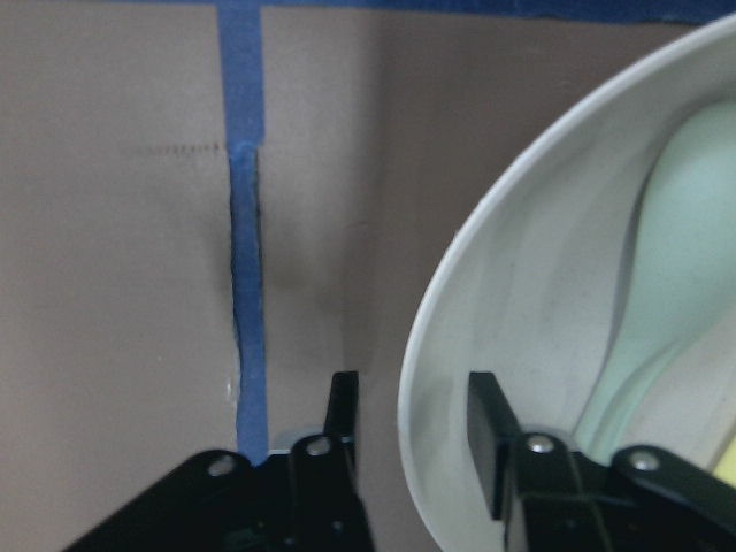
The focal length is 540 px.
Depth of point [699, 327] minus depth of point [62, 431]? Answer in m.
about -0.024 m
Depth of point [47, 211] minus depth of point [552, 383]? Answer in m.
about -0.024 m
